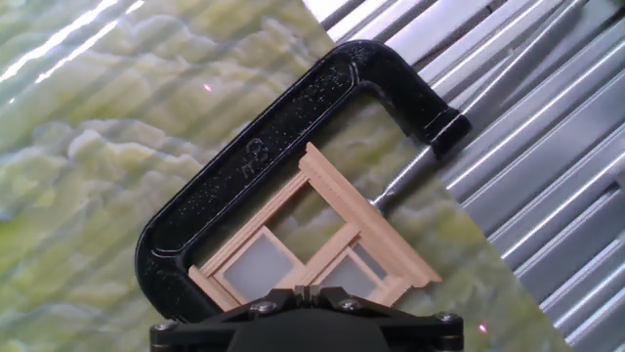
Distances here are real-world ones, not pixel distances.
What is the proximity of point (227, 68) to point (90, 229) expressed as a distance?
18.1cm

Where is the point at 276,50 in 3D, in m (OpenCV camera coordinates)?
(-0.034, -0.108, 0.391)

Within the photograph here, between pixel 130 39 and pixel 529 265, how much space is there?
1.335 feet

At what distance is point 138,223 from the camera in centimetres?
38.2

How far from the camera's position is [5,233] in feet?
1.23

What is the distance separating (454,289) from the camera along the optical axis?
397mm

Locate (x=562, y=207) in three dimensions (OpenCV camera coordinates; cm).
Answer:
(22.7, 3.2, 40.6)

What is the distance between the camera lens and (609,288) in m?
0.41

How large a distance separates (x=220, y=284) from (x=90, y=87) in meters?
0.20

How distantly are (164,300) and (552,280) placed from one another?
343 mm

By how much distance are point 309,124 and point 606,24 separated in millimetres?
295

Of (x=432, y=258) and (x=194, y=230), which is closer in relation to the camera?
(x=194, y=230)

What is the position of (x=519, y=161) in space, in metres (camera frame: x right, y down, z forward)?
(0.186, -0.010, 0.404)

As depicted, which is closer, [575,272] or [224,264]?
[224,264]

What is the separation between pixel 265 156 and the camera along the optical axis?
377 mm

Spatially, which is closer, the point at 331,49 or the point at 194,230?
the point at 194,230

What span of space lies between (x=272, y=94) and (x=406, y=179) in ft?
0.45

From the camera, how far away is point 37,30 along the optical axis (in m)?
0.38

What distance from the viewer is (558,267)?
40.5 cm

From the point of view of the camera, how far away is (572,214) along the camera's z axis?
0.41m

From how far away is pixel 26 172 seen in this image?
0.38 m
